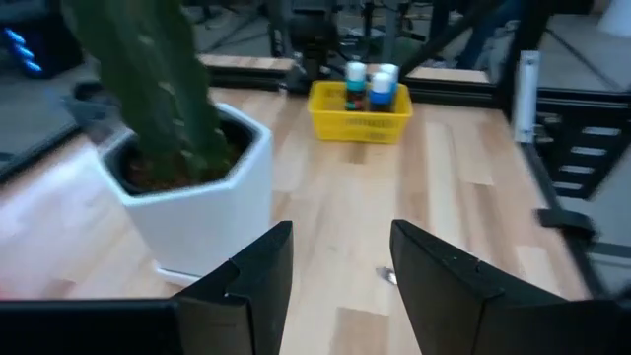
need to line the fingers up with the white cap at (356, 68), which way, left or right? I'd say right.
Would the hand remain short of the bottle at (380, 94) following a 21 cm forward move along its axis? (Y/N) Y
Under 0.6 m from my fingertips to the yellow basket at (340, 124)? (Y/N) Y
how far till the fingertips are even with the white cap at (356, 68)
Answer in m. The white cap at (356, 68) is 0.427 m ahead.
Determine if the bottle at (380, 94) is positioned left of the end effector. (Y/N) N
